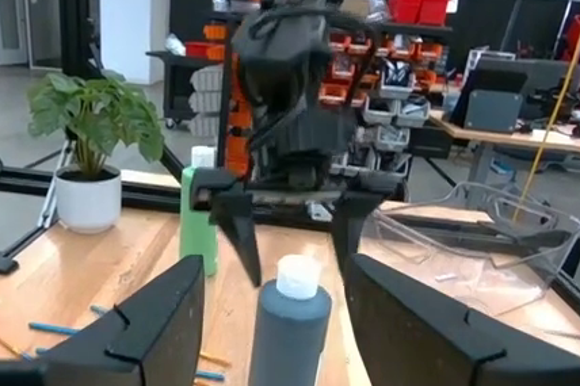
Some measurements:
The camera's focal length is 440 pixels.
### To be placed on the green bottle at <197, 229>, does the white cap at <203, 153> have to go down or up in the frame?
down

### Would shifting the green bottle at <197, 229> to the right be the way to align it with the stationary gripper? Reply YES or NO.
YES

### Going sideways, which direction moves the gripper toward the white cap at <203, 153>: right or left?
left

